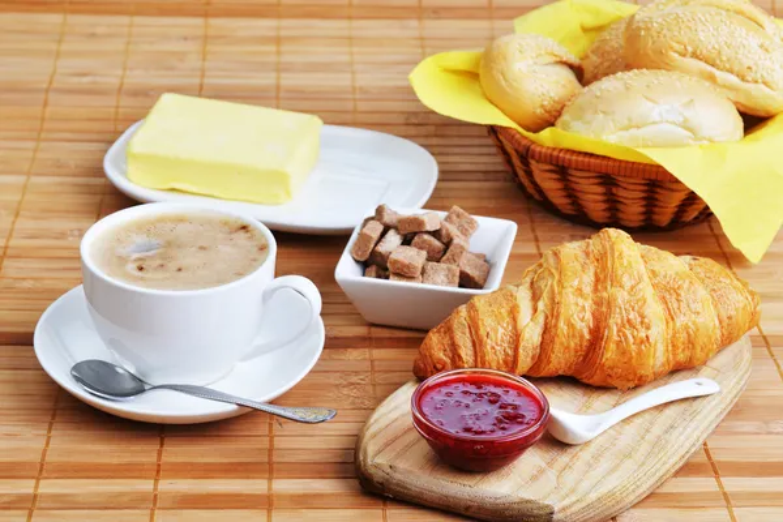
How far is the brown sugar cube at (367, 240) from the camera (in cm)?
119.2
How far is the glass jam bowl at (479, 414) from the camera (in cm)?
105.7
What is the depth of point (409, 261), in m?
1.175
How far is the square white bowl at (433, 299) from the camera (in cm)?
118.1
